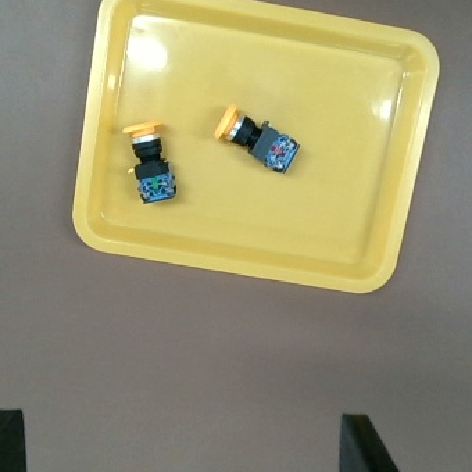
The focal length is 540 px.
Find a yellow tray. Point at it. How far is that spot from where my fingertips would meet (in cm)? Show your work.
Where the fingertips would meet: pixel (187, 425), depth ≈ 16.4 cm
Yellow tray: pixel (347, 85), depth ≈ 55.0 cm
Ahead = object depth − fingertip depth = 55.0 − 16.4 = 38.6 cm
Right of the fingertips ≈ 13.9 cm
Down from the fingertips ≈ -20.8 cm
Straight-line distance = √(ahead² + right² + down²) = √(38.6² + 13.9² + (-20.8)²) = 46.0 cm
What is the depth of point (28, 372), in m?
0.591
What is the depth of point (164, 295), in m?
0.580
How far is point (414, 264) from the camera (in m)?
0.578
